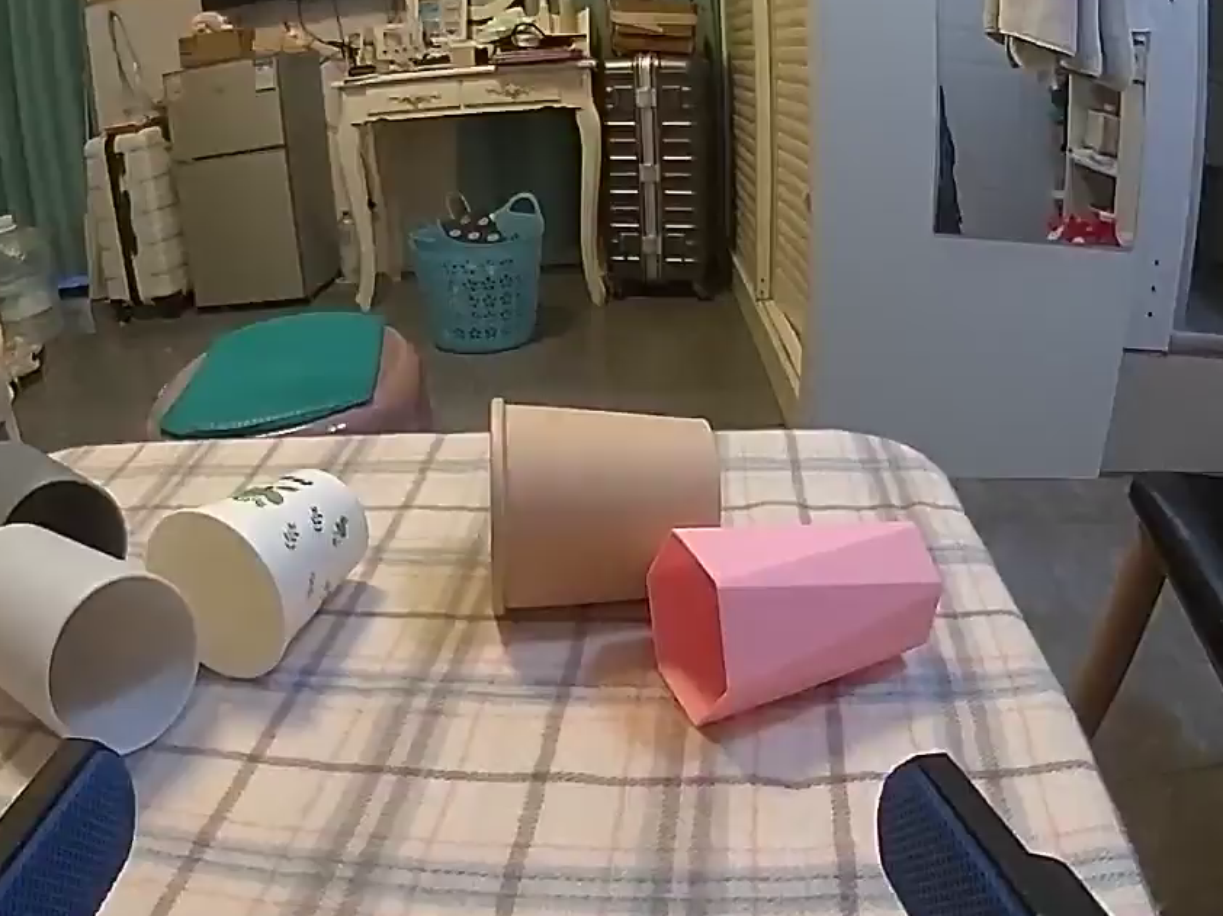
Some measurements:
Which image direction, left or right, takes a centred tool away from the leaf-printed cup at column 259, row 571?
Answer:
right
Rotate the picture so its left edge becomes the top. Is the wide cup at column 597, row 503 now above or below the dark cup at column 32, row 503?
Answer:
below
Camera's view: is leftward or rightward the way to push the faceted cup at column 782, row 620 so it ends up touching the leaf-printed cup at column 259, row 571?
Answer:
leftward
If the photo were rotated 180 degrees, would the dark cup at column 32, row 503 be to the right or left of the faceted cup at column 782, row 620?
Answer:
right
